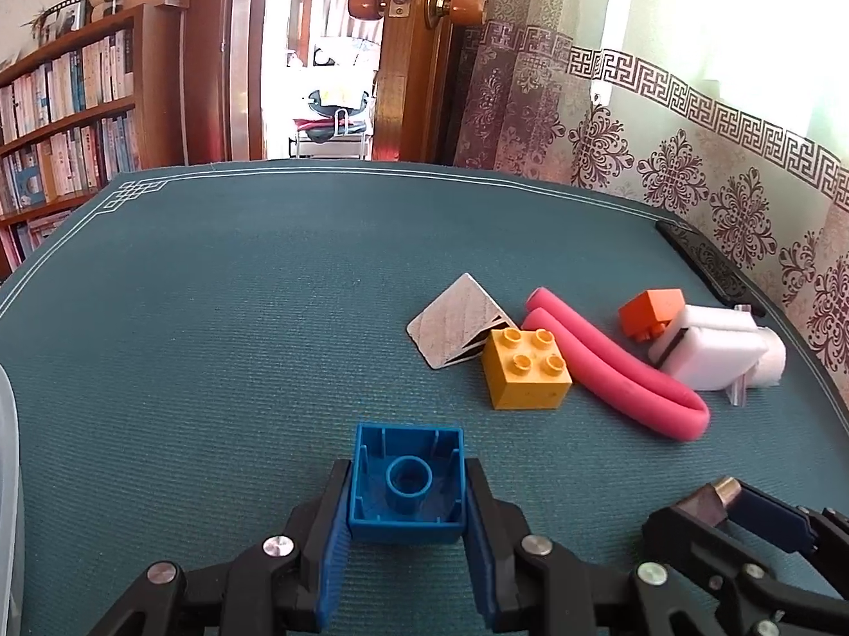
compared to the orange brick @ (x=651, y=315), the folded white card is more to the left in this shot.
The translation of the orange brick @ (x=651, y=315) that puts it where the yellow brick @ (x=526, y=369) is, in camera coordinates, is 8.9cm to the left, 3.1cm down and 3.4cm back.
